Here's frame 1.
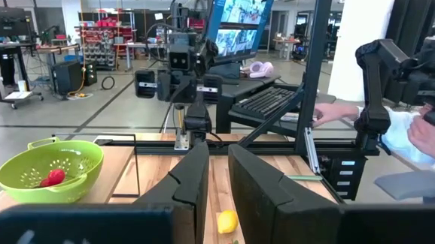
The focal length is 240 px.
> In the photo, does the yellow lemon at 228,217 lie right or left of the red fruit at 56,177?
Right.
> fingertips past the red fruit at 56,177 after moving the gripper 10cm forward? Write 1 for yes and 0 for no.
0
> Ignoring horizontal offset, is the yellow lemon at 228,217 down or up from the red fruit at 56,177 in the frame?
Down.
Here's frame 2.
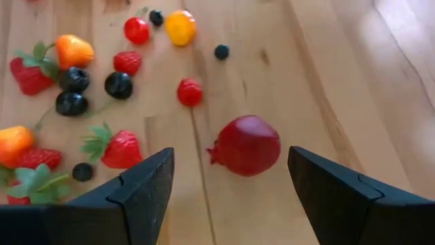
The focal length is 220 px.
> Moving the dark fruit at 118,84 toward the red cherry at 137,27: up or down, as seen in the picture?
Up.
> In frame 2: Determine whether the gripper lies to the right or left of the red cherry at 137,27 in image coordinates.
Right.
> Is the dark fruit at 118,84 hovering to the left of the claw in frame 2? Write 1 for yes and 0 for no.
1
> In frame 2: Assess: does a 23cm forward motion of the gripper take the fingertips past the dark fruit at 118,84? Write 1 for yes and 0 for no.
1
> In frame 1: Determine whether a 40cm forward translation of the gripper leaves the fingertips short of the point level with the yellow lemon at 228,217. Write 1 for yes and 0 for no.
0
